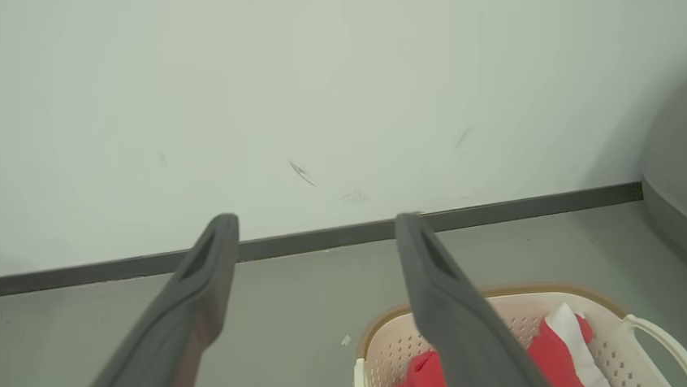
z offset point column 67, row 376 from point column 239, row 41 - 2.9 inches
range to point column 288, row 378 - 21.6 inches
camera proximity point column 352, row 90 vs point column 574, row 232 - point column 352, row 90
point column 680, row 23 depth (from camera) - 21.3 inches
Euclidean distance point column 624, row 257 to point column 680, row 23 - 14.2 inches
